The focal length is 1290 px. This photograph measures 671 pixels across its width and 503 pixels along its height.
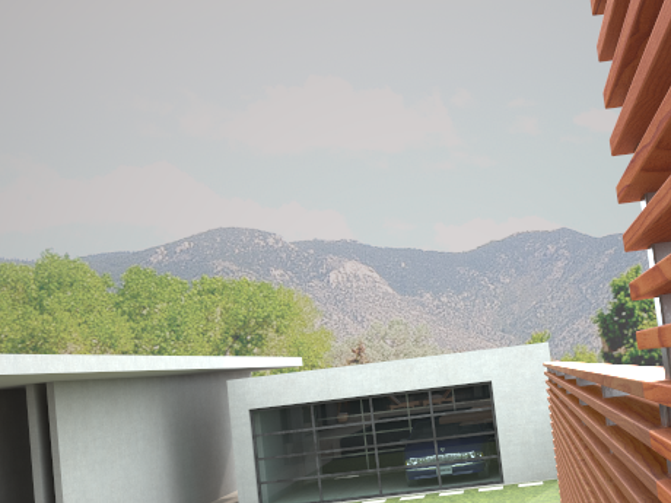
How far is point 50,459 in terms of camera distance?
2219cm

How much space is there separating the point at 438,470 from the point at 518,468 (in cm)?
166

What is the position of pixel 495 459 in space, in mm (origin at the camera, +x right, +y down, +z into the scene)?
(3317, 4317, 26653)

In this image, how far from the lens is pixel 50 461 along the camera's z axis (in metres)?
22.2

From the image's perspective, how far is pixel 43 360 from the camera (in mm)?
17276

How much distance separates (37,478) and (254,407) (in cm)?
649

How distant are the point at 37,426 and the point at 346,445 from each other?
7494 millimetres

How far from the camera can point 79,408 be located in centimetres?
2286

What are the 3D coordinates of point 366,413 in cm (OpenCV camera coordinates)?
(67, 339, 2713)

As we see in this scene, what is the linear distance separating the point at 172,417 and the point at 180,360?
4929mm

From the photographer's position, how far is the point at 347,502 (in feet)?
88.2

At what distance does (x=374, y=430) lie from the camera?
88.7ft

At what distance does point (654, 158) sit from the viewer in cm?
173

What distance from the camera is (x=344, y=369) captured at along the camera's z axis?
27.1 m

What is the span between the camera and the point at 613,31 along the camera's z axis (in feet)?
6.73

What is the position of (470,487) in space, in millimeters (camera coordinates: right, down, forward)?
(2790, 4862, 26556)
